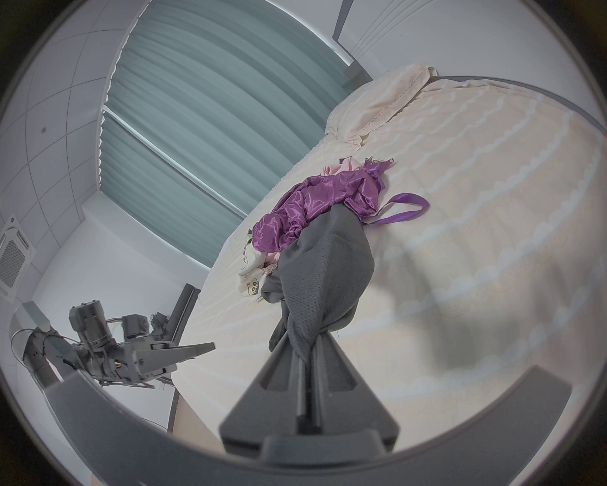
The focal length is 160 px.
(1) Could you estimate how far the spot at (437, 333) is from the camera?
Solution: 11.4 centimetres
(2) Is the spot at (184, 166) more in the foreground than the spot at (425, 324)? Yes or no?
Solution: no
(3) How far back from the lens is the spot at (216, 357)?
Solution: 42.1 centimetres
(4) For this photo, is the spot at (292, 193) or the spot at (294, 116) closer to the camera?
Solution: the spot at (292, 193)
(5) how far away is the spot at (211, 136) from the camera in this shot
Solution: 127.3 centimetres
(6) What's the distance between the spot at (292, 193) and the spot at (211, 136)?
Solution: 151.6 centimetres
